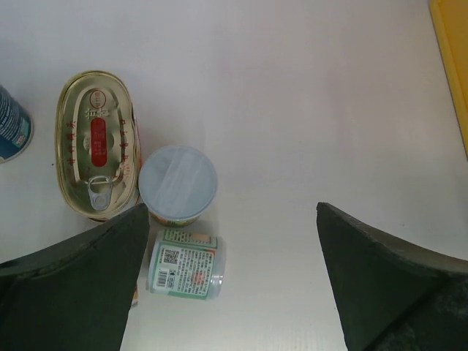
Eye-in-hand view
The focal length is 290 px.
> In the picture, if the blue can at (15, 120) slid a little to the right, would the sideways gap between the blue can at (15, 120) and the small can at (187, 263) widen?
No
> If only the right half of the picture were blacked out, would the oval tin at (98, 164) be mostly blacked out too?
No
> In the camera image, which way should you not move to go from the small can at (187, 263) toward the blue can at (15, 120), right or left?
Right
